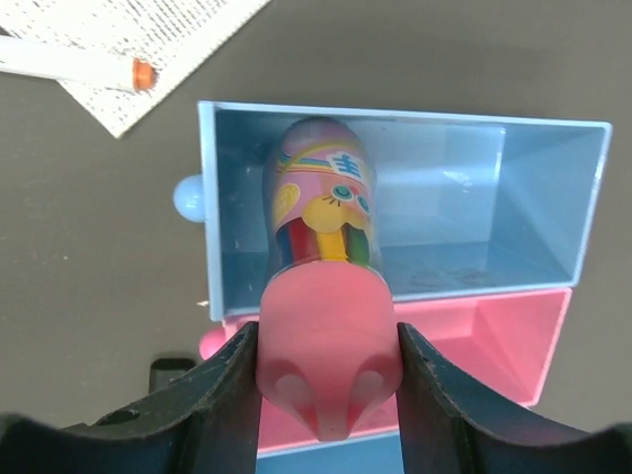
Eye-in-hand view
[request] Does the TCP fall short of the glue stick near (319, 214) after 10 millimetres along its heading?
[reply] Yes.
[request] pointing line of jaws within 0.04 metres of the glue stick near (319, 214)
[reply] Yes.
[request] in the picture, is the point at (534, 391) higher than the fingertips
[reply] No.
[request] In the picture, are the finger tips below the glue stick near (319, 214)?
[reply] Yes.
